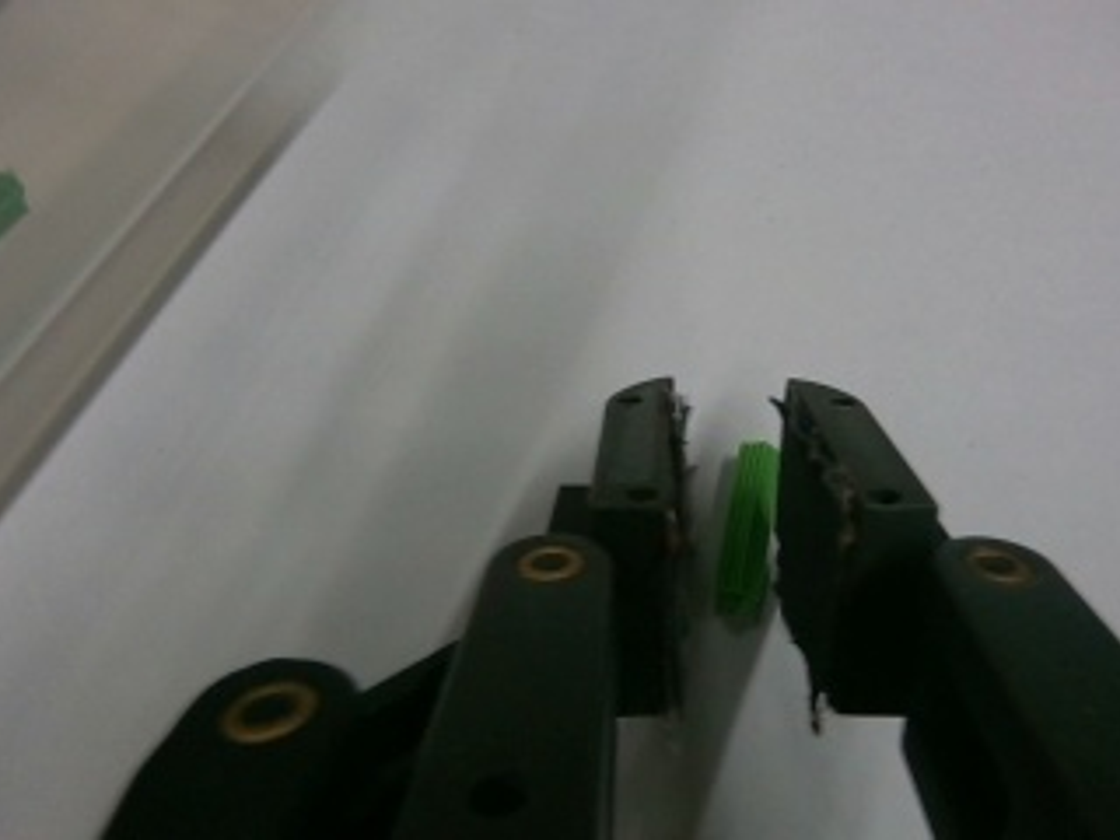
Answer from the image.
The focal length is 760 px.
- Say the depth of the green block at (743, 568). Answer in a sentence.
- The depth is 10.9 centimetres.
